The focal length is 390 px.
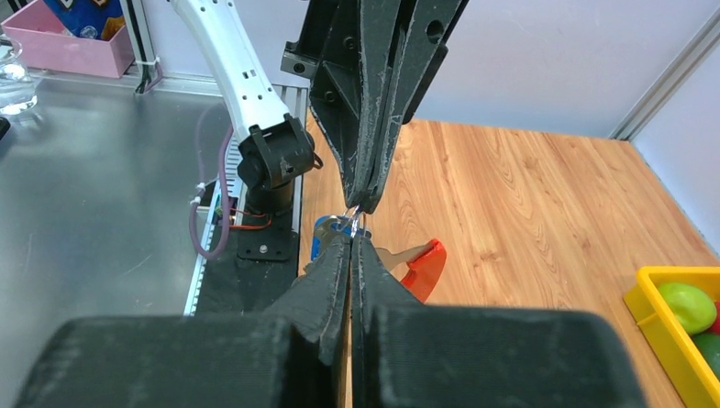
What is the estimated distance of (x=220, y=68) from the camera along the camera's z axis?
45.1 centimetres

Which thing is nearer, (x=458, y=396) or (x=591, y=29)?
(x=458, y=396)

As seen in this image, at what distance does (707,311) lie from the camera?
1.681ft

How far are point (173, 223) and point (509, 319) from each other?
1.862ft

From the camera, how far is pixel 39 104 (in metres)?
0.633

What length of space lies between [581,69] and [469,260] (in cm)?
49.0

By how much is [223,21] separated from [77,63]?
421 mm

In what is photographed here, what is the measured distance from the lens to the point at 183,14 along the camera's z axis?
0.450 meters

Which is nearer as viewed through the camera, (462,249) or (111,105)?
(462,249)

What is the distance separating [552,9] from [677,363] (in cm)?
57.8

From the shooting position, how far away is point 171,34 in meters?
0.686

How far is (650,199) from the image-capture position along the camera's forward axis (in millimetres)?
756

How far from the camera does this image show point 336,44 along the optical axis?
18.9cm

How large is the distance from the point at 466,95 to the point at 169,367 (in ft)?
2.791

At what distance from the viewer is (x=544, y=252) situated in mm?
621

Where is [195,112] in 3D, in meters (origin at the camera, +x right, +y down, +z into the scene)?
(-0.292, -0.163, 0.690)

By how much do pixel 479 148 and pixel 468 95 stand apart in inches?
4.93

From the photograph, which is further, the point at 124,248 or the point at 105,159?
the point at 105,159

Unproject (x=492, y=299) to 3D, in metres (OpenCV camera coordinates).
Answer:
(0.182, 0.132, 0.549)

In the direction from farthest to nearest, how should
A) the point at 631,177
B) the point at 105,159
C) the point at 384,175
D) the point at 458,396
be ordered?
the point at 631,177, the point at 105,159, the point at 384,175, the point at 458,396

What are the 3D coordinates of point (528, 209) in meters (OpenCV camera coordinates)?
(0.288, 0.009, 0.679)

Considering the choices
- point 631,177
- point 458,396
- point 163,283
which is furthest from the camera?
point 631,177

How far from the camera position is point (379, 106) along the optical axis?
0.158 metres
